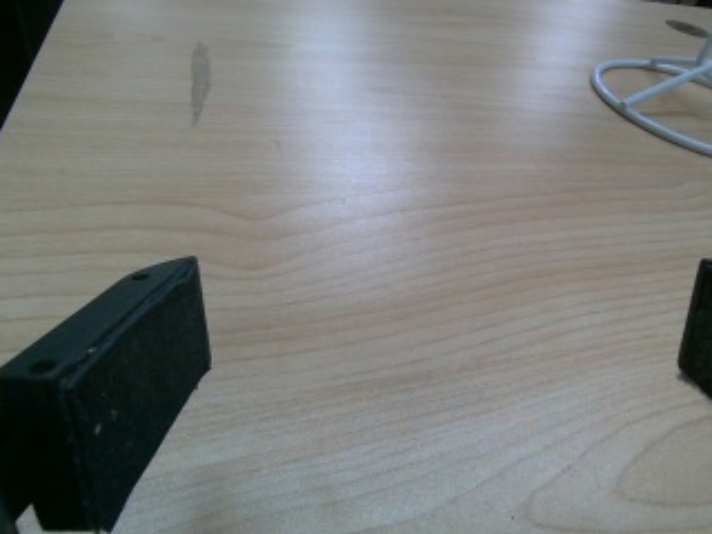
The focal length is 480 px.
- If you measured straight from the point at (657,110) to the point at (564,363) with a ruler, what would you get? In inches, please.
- Approx. 9.6 in.
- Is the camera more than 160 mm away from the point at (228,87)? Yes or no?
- Yes.
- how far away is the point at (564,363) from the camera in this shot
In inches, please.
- Approx. 5.9 in.
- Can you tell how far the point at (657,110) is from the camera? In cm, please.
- Approx. 30.3 cm.
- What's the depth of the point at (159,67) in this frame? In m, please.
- Approx. 0.251 m.
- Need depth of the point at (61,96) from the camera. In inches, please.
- Approx. 8.7 in.
